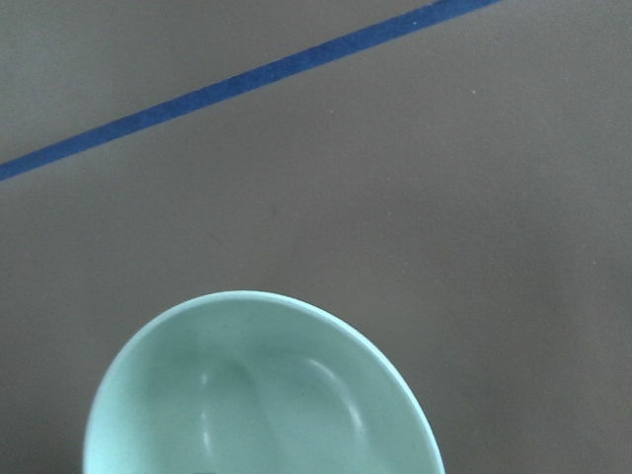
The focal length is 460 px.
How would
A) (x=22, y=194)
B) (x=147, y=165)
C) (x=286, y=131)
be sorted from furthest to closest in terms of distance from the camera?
(x=22, y=194), (x=147, y=165), (x=286, y=131)

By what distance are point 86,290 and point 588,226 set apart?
24.6cm

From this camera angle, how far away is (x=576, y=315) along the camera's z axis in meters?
0.183

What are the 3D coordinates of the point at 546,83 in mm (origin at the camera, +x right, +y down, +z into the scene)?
(96, -63, 190)

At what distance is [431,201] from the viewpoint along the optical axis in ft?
0.659

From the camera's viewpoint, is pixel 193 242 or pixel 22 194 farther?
pixel 22 194

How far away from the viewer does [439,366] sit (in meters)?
0.196

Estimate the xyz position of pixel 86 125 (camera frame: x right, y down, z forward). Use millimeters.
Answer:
(-128, -61, 254)

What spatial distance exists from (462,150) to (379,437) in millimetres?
126

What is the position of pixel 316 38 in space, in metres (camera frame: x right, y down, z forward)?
(0.000, -0.095, 0.219)

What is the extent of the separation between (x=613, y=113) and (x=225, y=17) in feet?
0.604

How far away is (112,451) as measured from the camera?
183mm

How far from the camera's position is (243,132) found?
0.745ft

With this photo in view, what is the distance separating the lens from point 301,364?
19.7cm

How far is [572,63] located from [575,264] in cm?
8.3

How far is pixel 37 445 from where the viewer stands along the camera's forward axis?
25.2 centimetres

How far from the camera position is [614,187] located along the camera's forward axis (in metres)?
0.182

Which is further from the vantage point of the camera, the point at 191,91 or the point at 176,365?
the point at 191,91

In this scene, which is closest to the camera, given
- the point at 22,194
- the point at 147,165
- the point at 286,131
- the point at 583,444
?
the point at 583,444

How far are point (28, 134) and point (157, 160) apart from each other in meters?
0.090

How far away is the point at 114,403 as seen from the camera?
0.182 metres

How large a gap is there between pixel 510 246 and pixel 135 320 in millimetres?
186

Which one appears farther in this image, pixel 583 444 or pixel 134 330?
pixel 134 330
